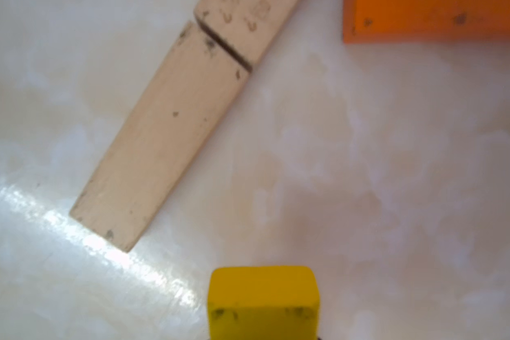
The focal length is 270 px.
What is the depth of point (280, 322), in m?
0.072
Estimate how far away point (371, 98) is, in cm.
11.0
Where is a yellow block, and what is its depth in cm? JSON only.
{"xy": [264, 302], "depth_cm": 7.2}
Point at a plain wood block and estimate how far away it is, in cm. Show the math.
Pixel: (199, 79)
Opposite edges: (96, 233), (220, 47)
Span in pixels = sqrt((220 - 96)^2 + (233 - 47)^2) = 224 px
True span: about 7.5 cm
Depth = focal length * true span / span in pixels = 270 * 7.5 / 224 = 9.0 cm
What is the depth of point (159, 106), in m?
0.093
